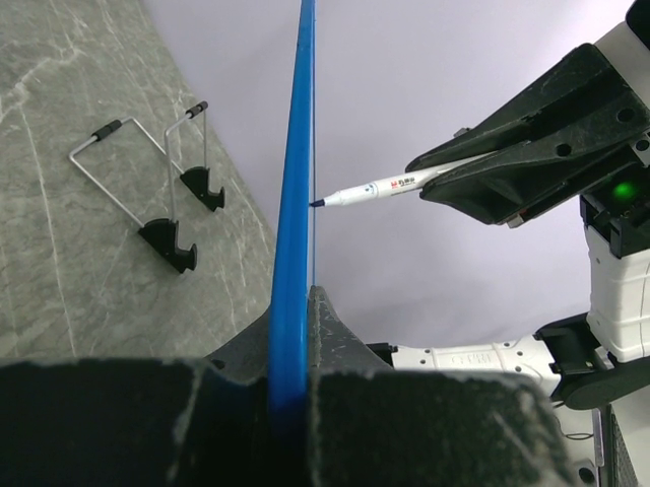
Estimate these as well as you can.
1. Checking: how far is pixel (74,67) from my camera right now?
Close to 48.0cm.
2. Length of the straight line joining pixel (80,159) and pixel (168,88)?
30.0cm or so.
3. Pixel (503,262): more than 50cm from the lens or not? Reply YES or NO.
YES.
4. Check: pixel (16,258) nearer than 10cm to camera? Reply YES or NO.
NO.
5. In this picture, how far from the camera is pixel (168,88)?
Close to 66.3cm.
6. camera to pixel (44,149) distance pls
Around 38.2cm.
